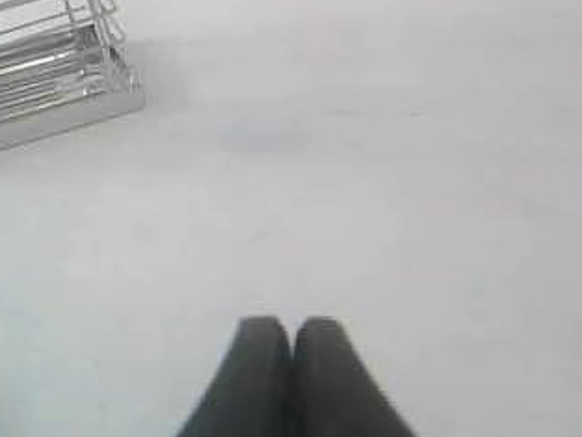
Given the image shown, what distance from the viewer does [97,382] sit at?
0.36m

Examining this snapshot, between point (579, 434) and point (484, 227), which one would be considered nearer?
point (579, 434)

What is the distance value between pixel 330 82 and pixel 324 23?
81 millimetres

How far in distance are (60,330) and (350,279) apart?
123 mm

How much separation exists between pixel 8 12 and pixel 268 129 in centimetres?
25.1

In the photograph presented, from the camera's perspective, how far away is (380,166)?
463mm

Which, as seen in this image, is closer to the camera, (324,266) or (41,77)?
(324,266)

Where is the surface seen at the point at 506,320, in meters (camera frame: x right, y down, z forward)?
(0.086, 0.041, 0.374)

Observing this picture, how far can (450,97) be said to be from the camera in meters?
0.52

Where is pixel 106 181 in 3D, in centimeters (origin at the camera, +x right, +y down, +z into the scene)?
(-9.3, -1.9, 46.3)

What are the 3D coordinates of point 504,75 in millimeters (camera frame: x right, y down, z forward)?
(125, -84, 534)

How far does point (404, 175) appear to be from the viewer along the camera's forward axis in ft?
1.50

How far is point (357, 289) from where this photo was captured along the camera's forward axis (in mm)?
392

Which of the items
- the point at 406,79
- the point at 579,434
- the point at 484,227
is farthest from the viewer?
the point at 406,79

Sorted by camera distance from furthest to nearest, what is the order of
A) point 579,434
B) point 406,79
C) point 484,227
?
point 406,79 > point 484,227 > point 579,434

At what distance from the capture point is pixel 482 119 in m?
0.49

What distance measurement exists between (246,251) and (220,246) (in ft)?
0.04

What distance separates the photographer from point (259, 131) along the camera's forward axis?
49.5cm

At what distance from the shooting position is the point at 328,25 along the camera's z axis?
0.60 m

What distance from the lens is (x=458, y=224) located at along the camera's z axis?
1.392 ft

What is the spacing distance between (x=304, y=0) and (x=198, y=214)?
25.0 centimetres

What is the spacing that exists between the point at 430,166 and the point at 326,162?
0.172 feet

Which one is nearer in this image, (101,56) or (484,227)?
(484,227)
